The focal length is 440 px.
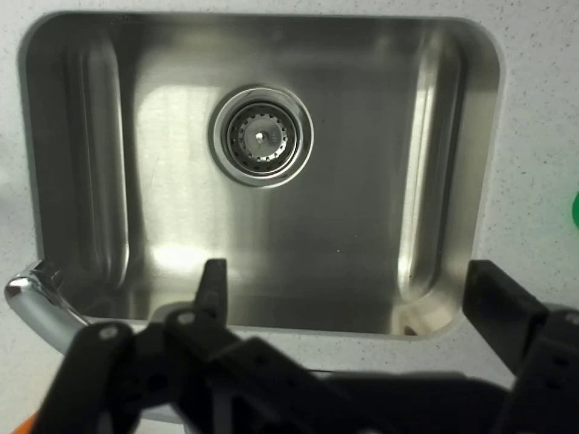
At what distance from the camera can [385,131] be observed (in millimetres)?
499

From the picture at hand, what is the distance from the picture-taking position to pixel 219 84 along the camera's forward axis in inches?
19.57

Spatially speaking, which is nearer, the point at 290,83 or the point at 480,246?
the point at 480,246

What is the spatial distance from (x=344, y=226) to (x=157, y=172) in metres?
0.231

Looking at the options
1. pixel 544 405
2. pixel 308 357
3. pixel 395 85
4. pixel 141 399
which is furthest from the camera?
pixel 395 85

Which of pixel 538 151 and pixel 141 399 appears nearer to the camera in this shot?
pixel 141 399

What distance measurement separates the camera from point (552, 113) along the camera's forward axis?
0.352 meters

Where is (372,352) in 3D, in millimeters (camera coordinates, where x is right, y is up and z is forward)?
(73, -121, 401)

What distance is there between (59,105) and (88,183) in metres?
0.098

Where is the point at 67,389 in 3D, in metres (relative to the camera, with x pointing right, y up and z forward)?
(-0.045, -0.035, 0.087)

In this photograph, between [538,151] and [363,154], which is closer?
[538,151]

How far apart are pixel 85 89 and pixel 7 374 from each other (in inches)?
11.75

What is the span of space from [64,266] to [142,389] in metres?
0.369

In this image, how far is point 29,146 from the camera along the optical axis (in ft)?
1.194

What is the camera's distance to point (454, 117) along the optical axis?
45.7cm

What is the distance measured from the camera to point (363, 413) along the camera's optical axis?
0.249ft

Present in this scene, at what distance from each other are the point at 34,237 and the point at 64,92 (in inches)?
5.64

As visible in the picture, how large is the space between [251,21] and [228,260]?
0.932ft

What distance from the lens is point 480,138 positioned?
387 mm

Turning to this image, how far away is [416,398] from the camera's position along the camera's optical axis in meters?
0.091

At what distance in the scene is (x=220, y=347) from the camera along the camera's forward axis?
0.098 metres

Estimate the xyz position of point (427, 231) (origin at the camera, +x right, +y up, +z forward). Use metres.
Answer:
(0.151, -0.016, 0.498)

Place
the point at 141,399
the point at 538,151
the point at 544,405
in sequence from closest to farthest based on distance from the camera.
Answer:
1. the point at 544,405
2. the point at 141,399
3. the point at 538,151
